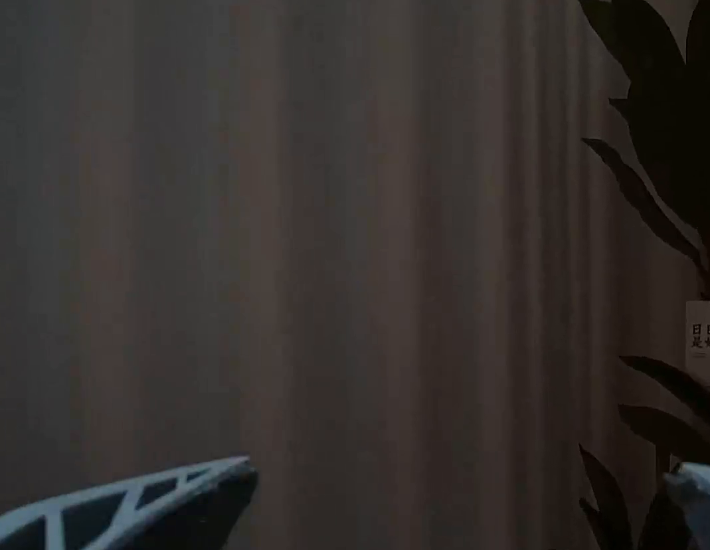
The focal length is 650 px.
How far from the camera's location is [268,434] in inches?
39.75

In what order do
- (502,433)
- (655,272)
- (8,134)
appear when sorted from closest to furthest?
(8,134) → (502,433) → (655,272)

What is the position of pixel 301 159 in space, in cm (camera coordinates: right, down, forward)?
(-8.8, -17.9, 102.4)

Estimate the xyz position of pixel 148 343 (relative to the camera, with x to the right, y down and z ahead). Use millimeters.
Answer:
(-306, 99, 981)

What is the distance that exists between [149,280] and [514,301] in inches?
22.93

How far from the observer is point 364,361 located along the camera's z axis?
1.040m

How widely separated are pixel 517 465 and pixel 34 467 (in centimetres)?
75.6

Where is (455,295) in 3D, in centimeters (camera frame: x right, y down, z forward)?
(16.1, 3.4, 107.0)

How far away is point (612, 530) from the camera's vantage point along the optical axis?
3.155 feet

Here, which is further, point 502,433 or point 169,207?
point 502,433

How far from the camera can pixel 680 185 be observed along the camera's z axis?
0.886 meters

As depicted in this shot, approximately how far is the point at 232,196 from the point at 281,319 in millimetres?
199

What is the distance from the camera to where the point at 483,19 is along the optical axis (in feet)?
3.536

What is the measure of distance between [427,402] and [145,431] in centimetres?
43.3

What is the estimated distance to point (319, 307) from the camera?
3.372 ft

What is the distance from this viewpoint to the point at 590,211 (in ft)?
3.690

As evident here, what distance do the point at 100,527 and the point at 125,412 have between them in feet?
3.139

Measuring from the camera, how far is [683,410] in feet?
3.671

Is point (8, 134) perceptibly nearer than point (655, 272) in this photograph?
Yes

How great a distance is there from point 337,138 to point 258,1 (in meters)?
0.244

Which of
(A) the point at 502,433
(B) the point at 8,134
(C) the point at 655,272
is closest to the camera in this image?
(B) the point at 8,134

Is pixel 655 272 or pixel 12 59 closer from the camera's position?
pixel 12 59

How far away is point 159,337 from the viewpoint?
3.226ft
